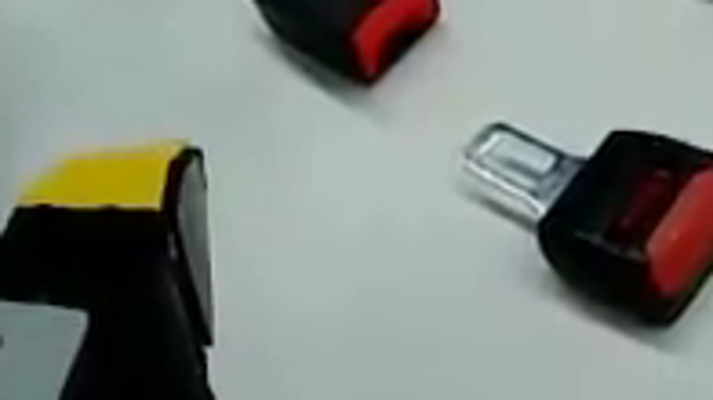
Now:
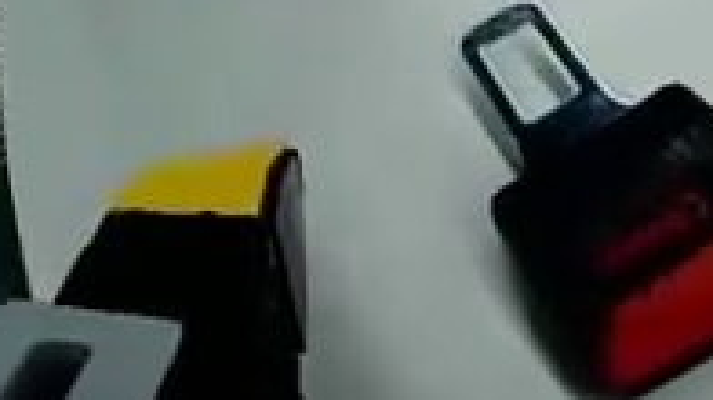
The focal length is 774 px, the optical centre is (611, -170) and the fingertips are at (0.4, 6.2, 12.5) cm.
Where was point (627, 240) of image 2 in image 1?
[628, 210]
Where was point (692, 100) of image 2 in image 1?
[630, 133]
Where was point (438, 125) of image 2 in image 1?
[457, 221]
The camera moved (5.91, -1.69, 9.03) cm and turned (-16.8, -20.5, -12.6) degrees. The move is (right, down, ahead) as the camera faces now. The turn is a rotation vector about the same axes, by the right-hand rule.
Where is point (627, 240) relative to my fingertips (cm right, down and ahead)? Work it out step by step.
Match in image 1: (628, 210)
Lens distortion: significant, but it mostly cancels in the depth
With the camera's turn undone = (628, 210) rotated by (16.8, 20.5, 12.6) degrees = (845, -5)
Shift in y = -5 - 240 = -245 px
Pixels from centre = -5 - (-170) = 165 px
Depth = (focal length * move down - pixels from centre * move ahead) / shift = (774 * (-1.69) - 165 * 9.03) / (-245) = (-1308.06 - 1489.95) / (-245) = -2798.01 / (-245) = 11.4 cm
Right of the camera: about 0.3 cm
Down from the camera: about 6.7 cm
Offset = (right, down, depth) - fingertips = (0.3, 6.7, 11.4) - (0.4, 6.2, 12.5) = (-0.1, 0.5, -1.1) cm
If I closed now, would that point be between the fingertips? yes
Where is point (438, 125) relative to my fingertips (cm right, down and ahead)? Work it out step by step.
Match in image 1: (457, 221)
Lens distortion: too large to triangulate
Estimated depth: about 16.7 cm
Right of the camera: about -4.0 cm
Down from the camera: about 6.8 cm
Offset = (right, down, depth) - fingertips = (-4.0, 6.8, 16.7) - (0.4, 6.2, 12.5) = (-4.4, 0.6, 4.2) cm
If I closed now, would that point be between the fingertips? no
